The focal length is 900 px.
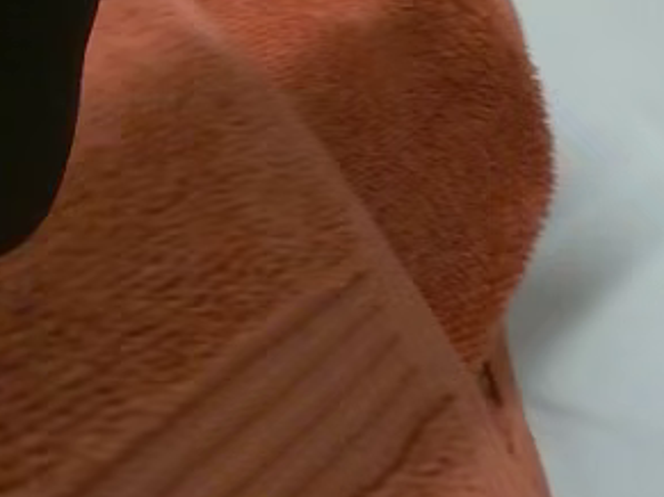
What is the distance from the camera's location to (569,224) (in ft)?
0.840

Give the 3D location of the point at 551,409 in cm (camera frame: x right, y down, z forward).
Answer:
(5.2, 3.8, 21.0)

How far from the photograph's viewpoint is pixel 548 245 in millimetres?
246

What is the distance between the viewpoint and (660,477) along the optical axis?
0.692 ft

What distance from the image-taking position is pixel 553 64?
0.307 metres

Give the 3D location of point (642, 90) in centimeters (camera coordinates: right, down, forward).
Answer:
(11.6, -6.0, 32.3)

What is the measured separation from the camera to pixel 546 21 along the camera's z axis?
32.2 cm

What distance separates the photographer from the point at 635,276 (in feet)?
0.833

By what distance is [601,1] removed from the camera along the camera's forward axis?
356 millimetres

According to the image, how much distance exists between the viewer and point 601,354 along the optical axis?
9.00 inches

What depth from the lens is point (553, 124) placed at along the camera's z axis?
0.934 ft
